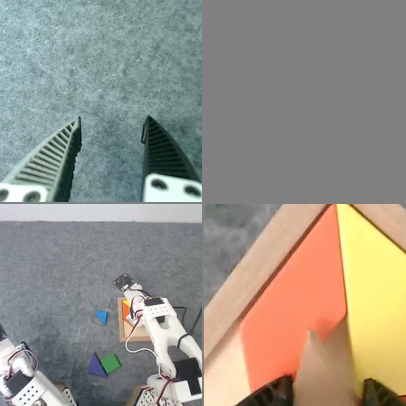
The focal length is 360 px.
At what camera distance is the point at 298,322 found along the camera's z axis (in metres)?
0.121

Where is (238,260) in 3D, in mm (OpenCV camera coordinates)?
(-22, -15, 125)

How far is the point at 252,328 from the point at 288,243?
0.030 metres

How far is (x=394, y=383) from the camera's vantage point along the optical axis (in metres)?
0.127

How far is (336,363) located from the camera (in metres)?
0.120

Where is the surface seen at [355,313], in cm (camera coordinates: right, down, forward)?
(1.7, 0.3, 12.1)

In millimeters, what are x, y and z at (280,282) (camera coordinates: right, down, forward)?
(-8, -7, 118)

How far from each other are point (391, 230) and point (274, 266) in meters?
0.039

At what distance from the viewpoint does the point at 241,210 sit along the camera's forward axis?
0.401 feet

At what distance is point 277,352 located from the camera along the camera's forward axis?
122mm

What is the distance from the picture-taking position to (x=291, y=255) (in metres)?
0.117

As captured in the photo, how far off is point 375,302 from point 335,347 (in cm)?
2.0

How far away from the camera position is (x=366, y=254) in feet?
0.386

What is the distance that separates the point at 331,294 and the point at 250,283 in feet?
0.088

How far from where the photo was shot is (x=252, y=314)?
0.120 m

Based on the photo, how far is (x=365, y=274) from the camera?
0.119 metres

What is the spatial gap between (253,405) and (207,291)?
44 mm
